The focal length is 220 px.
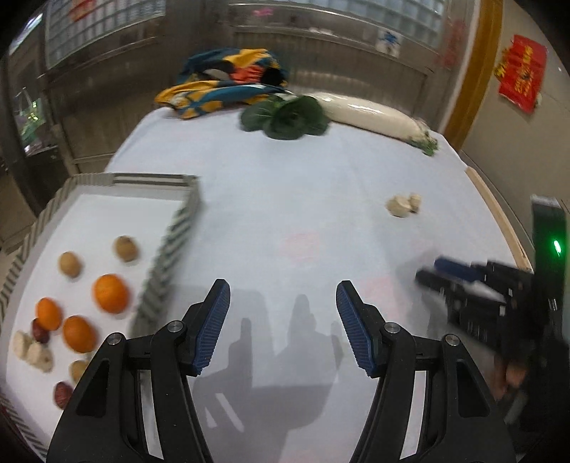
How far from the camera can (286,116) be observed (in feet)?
1.178

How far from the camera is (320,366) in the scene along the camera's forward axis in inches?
5.55

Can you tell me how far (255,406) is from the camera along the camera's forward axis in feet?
0.384

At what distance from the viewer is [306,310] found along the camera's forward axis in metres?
0.170

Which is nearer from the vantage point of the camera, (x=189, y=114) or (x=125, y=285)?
(x=125, y=285)

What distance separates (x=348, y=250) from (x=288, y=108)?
0.892 feet

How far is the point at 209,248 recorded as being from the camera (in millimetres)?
199

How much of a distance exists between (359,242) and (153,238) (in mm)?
215

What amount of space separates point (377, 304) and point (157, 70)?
794mm

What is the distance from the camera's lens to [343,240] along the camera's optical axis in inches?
8.70

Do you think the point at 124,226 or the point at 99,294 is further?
the point at 124,226

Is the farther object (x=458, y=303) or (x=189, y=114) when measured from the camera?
(x=189, y=114)

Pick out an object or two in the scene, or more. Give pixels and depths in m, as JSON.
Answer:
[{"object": "long white radish", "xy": [371, 114], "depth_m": 0.397}, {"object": "striped-rimmed tray", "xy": [185, 214], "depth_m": 0.190}, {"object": "table", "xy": [285, 199], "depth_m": 0.252}]

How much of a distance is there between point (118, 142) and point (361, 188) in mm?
897

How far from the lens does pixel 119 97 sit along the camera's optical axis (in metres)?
0.500

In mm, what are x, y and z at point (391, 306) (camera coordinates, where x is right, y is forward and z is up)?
(101, 177, -68)

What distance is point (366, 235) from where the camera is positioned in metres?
0.229

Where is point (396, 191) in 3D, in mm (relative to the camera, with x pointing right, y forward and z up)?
(171, 293, 62)
